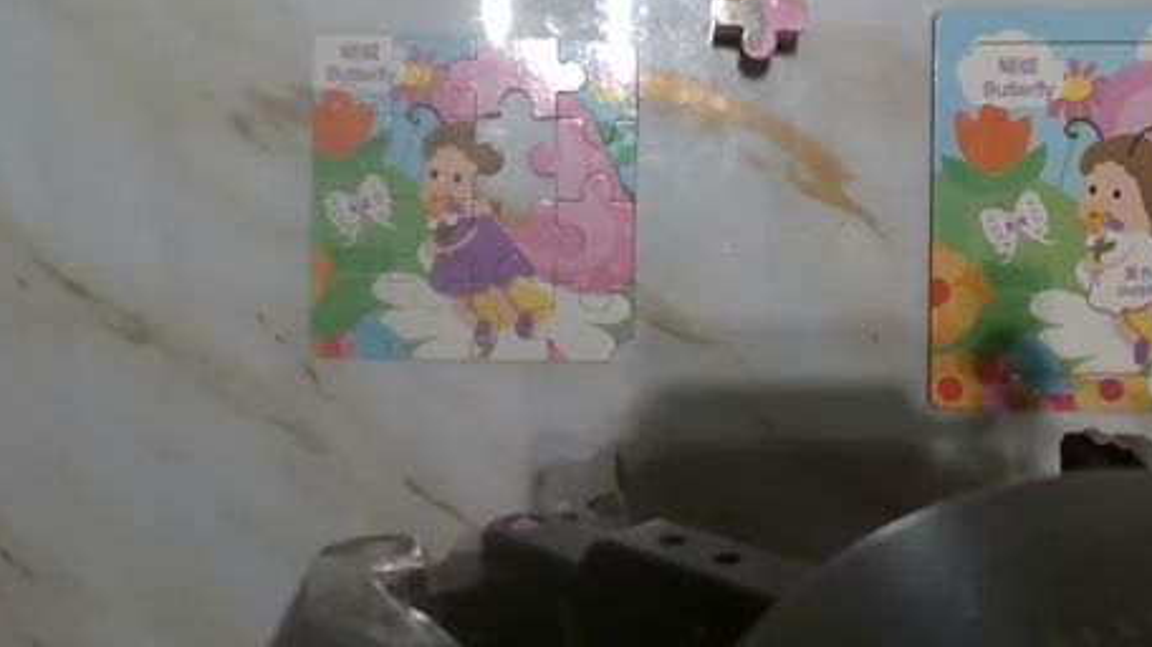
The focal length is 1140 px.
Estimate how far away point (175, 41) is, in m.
0.426
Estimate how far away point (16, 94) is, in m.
0.426
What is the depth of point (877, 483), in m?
0.428
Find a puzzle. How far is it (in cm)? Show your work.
Position in the image: (463, 271)
Edges: (314, 195), (632, 202)
Size in pixels = √((632 - 314)² + (202 - 195)²) = 318 px
Real size ≈ 11.8 cm
Depth = focal length × real size / size in pixels = 1140 × 11.8 / 318 = 42.3 cm
